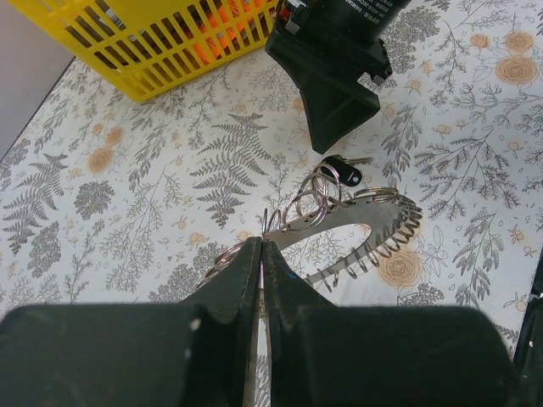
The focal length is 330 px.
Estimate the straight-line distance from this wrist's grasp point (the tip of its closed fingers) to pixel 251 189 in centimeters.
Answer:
24.7

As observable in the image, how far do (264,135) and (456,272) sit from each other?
10.15 inches

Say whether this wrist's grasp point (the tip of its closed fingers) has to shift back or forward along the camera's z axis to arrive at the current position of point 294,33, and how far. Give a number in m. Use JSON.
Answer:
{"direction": "forward", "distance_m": 0.083}

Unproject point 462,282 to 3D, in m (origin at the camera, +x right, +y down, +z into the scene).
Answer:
(0.182, 0.070, 0.304)

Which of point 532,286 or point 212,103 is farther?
point 212,103

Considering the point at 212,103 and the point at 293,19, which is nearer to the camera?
the point at 293,19

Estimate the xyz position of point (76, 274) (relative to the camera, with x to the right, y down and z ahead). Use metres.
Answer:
(-0.234, 0.084, 0.411)

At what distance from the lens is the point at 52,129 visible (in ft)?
1.71

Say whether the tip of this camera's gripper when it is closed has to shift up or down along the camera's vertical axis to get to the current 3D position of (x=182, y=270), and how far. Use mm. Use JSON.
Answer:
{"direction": "down", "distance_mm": 55}

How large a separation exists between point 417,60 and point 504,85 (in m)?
0.10

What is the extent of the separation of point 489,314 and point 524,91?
0.24m

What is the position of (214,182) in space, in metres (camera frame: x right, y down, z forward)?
(-0.062, -0.029, 0.409)

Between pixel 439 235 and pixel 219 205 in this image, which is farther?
pixel 219 205

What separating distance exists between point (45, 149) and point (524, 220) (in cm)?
62.3

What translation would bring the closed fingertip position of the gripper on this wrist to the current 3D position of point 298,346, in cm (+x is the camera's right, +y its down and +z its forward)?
(0.5, -0.3, -11.3)

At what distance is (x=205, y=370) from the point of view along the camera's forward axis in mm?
35

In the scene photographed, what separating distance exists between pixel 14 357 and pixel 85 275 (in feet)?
1.42

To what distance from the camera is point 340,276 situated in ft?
1.09

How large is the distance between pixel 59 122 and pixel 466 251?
0.58 m

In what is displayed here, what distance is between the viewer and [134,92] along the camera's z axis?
45.6cm

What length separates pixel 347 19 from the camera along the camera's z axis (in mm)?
232

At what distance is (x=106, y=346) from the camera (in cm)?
3.1

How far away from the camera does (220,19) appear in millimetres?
396

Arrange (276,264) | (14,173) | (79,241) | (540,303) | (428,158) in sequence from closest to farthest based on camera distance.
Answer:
(276,264) → (540,303) → (428,158) → (79,241) → (14,173)

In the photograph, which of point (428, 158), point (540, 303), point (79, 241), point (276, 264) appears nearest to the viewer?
point (276, 264)

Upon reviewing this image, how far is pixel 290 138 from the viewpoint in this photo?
1.329 ft

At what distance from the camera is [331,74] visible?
0.24m
